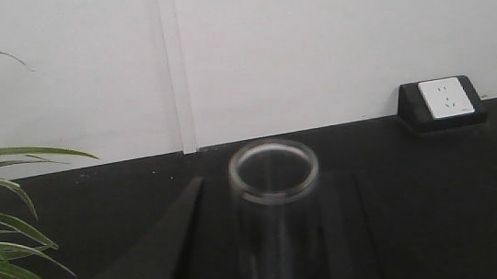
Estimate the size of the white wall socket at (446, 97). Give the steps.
Physical size ≈ 8.3 cm
Edges: (425, 101), (465, 94)
Size in pixels = √((465 − 425)² + (101 − 94)²) = 41 px
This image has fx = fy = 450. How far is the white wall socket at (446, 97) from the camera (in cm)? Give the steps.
Distance = focal length × physical size / size in pixels = 450 × 8.3 / 41 = 91.1 cm
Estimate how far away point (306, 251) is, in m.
0.089
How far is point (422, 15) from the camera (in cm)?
86.8
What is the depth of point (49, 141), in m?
0.790
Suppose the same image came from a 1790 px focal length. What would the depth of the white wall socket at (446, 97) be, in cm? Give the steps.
Distance = focal length × physical size / size in pixels = 1790 × 8.3 / 41 = 362.4 cm
